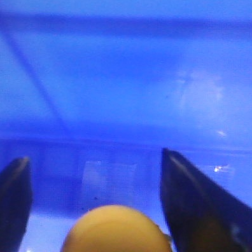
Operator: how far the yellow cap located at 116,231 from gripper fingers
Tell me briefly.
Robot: From the fingertips, the distance to the yellow cap located at 116,231 comes to 2.0 cm.
